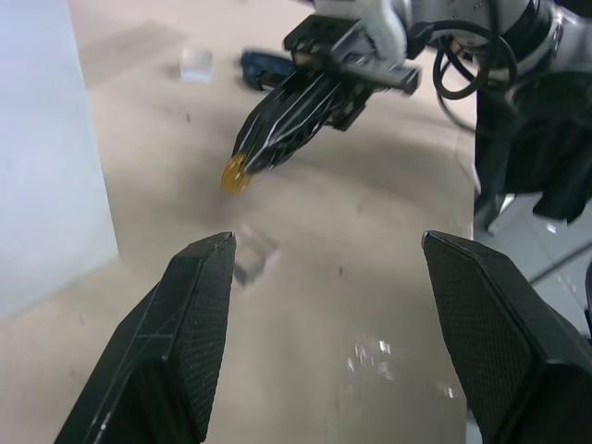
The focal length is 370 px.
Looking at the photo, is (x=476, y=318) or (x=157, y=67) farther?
(x=157, y=67)

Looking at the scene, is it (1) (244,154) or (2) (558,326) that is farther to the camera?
(1) (244,154)

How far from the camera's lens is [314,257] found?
247 mm

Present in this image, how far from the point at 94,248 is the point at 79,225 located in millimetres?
23

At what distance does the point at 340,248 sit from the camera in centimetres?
25.8

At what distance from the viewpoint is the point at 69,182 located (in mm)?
160

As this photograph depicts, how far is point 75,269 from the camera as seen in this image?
0.643 feet

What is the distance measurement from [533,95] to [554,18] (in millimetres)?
64

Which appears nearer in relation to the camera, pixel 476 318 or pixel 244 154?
pixel 476 318

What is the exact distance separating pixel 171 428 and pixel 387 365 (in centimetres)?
16.7

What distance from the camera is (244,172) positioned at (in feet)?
0.67

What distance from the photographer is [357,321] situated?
22.1cm

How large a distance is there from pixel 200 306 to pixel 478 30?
274mm

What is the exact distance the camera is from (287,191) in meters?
0.28

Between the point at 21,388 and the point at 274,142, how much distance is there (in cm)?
16.6

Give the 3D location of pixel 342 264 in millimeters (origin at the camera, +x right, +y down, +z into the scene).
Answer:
(33, 27, 249)

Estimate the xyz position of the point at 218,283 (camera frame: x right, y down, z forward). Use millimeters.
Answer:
(-17, 14, 84)

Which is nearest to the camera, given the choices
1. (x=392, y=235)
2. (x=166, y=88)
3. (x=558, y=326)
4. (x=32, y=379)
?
(x=558, y=326)

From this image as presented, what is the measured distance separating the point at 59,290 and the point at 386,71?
0.22m

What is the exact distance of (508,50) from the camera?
0.26 m

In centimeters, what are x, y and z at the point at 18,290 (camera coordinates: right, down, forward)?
(-13.1, 3.2, 17.4)

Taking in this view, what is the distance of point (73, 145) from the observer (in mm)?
150

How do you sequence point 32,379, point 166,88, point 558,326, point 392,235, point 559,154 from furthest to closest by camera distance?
point 559,154 → point 166,88 → point 392,235 → point 32,379 → point 558,326
